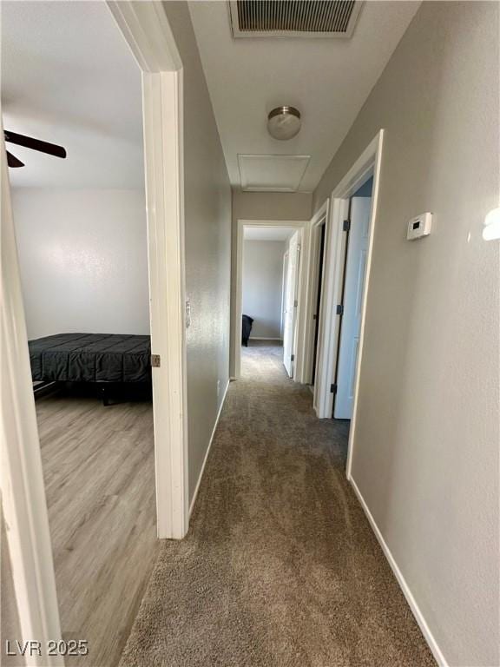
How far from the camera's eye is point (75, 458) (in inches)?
75.5

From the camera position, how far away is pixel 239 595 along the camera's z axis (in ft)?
3.61

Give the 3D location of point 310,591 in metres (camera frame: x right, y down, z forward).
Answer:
(0.25, 1.08, 1.12)

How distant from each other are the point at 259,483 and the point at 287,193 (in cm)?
317

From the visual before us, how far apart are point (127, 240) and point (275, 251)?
3653 millimetres

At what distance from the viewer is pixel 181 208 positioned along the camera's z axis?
44.2 inches

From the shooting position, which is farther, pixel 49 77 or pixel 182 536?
pixel 49 77

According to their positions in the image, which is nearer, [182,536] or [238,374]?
[182,536]

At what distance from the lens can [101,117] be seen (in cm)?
203

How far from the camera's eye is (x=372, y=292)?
154 cm

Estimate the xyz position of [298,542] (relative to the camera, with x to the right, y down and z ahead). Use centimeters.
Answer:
(24, 104, 134)

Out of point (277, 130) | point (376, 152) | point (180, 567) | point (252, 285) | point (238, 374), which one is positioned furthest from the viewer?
point (252, 285)

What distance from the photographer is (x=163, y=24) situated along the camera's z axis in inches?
34.5

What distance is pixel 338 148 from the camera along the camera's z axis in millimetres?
2256

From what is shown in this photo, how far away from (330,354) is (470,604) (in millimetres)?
1811

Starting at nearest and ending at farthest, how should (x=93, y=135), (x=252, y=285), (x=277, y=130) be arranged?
1. (x=277, y=130)
2. (x=93, y=135)
3. (x=252, y=285)

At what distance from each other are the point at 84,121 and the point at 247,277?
15.1 feet

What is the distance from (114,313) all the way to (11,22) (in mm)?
2983

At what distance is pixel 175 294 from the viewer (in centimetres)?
116

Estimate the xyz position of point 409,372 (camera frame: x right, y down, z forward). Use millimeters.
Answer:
(688, 167, 1157)

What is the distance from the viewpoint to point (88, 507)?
1.52m

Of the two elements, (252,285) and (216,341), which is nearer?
(216,341)

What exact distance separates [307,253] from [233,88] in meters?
1.96
